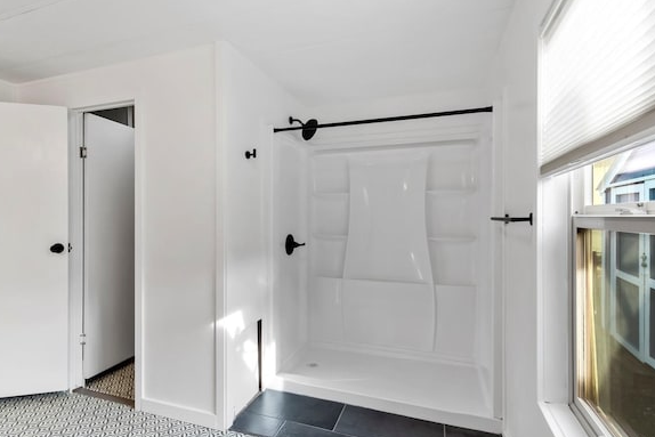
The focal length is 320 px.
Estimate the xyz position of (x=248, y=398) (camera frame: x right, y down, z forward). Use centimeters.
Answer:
(-52, 118, 204)

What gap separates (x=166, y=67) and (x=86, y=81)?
0.67 m

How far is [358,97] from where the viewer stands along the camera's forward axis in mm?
2692

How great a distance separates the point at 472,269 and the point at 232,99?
88.3 inches

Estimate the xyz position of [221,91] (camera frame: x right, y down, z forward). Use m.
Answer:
(-0.60, -0.72, 1.78)

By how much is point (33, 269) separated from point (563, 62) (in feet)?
9.86

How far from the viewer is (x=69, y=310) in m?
2.17

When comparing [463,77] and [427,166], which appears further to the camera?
[427,166]

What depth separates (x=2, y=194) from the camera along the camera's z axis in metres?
2.00

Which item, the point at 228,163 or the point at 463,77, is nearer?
the point at 228,163

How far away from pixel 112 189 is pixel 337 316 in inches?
87.3

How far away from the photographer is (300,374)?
7.74 feet

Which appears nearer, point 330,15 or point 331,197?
point 330,15

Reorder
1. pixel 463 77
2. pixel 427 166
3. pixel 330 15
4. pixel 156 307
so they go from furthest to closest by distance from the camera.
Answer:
pixel 427 166, pixel 463 77, pixel 156 307, pixel 330 15

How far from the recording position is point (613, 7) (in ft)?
2.38

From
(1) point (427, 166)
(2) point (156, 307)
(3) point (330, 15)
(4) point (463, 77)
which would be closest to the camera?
(3) point (330, 15)

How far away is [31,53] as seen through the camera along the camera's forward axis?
1855mm

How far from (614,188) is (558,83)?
371 mm

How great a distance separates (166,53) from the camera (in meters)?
1.90

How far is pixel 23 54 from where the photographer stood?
187cm

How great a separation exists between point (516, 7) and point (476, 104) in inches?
41.9

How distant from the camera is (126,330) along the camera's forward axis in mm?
2622

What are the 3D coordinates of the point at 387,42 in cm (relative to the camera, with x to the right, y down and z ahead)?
(34, -100, 183)
